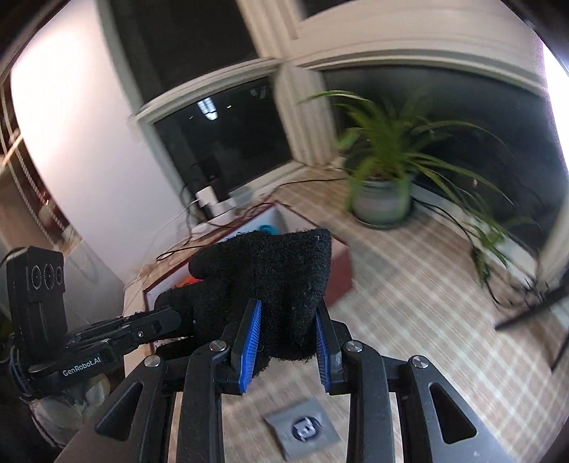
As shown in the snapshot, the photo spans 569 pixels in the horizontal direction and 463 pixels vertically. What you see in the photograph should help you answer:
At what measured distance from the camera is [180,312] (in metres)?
0.17

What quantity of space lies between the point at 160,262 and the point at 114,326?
1.491 feet

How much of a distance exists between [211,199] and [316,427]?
22.05 inches

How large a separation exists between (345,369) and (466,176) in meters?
0.38

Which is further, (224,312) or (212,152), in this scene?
(212,152)

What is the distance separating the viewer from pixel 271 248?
134 mm

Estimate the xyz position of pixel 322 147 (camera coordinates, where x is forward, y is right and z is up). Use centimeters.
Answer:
(62.8, 11.2, 30.8)

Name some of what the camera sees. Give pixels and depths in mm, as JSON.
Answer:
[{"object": "grey packet", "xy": [302, 427], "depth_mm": 206}, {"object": "potted spider plant", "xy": [384, 199], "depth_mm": 358}]

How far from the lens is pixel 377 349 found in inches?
10.25

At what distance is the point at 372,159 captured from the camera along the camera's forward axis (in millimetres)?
297

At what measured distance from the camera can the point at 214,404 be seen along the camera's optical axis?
0.05 metres

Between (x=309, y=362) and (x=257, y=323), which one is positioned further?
(x=309, y=362)

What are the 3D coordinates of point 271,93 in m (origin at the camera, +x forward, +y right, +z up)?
(0.542, -0.042, 0.462)

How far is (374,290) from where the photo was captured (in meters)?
0.33

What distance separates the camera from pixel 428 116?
290 mm

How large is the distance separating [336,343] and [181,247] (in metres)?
0.58

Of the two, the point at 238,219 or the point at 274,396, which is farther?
the point at 238,219

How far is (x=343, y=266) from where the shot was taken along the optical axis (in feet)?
0.95
